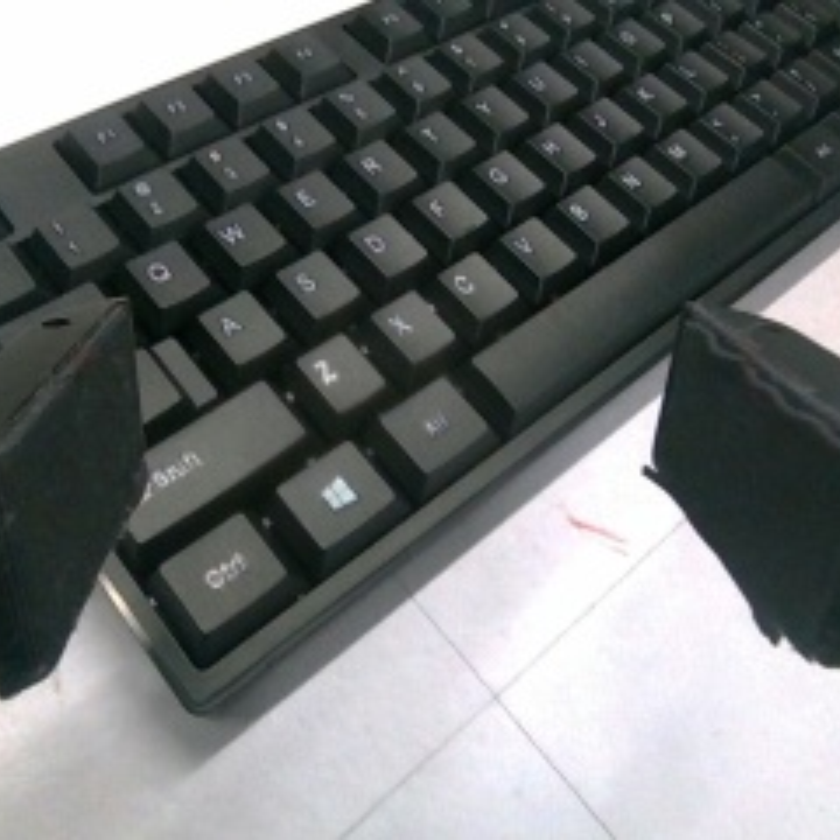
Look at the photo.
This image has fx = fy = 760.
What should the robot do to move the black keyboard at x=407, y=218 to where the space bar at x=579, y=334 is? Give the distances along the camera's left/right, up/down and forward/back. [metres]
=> 0.035 metres to the right / 0.027 metres down / 0.012 metres back
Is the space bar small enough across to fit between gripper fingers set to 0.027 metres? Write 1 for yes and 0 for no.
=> 1
